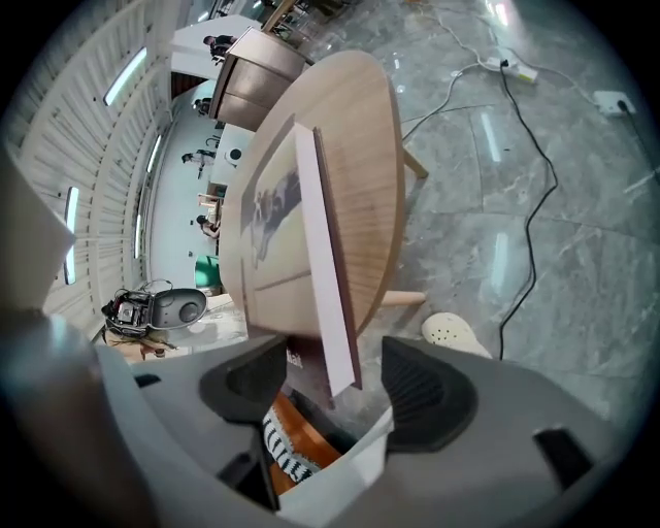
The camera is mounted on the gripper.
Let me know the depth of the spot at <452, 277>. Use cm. 37.6 cm
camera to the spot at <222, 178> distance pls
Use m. 2.544 m
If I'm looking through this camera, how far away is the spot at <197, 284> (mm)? 1961 mm
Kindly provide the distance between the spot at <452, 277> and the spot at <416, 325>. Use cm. 18.3 cm
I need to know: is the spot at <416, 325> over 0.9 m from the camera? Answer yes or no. no
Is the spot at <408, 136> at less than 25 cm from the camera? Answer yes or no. no
